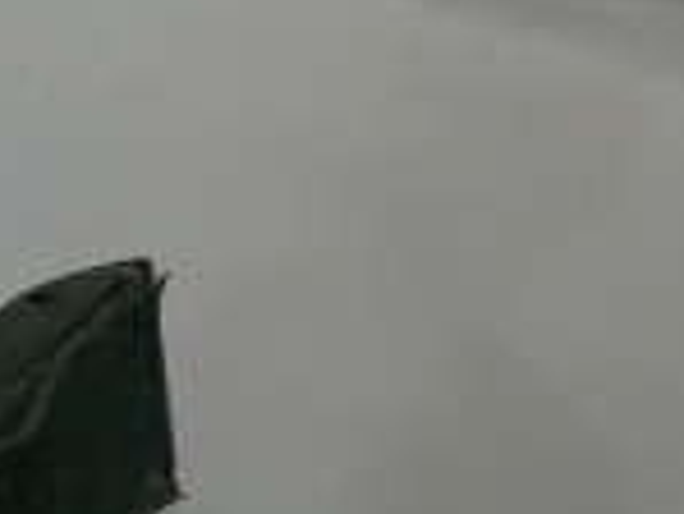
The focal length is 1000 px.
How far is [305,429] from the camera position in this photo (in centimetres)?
13.2

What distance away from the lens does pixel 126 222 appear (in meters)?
0.157

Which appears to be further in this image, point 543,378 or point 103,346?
point 543,378

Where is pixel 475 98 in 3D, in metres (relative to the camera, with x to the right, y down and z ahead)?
(0.021, -0.025, 0.157)

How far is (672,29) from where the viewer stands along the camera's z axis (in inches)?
6.19

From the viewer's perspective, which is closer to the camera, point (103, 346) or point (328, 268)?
point (103, 346)

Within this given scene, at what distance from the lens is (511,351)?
0.432 ft

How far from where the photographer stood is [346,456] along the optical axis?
0.423 feet

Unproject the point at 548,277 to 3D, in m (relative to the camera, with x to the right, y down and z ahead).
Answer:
(0.029, 0.003, 0.137)

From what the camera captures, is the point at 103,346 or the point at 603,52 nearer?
the point at 103,346

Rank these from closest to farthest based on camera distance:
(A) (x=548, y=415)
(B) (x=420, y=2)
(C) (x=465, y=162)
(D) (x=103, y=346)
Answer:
(D) (x=103, y=346)
(A) (x=548, y=415)
(C) (x=465, y=162)
(B) (x=420, y=2)

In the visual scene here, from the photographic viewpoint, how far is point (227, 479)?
13.1cm

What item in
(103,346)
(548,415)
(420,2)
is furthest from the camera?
(420,2)

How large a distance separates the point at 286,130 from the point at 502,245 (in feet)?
0.135

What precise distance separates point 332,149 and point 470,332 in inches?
1.55

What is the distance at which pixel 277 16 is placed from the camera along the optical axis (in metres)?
0.176

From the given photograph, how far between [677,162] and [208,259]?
70mm

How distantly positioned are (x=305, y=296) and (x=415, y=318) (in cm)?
1.6

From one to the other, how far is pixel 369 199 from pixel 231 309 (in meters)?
0.026

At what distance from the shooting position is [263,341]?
0.461 ft

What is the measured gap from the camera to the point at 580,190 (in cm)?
14.3

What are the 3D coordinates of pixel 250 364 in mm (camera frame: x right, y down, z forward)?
(-12, 15, 139)

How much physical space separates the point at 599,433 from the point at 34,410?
0.074 metres
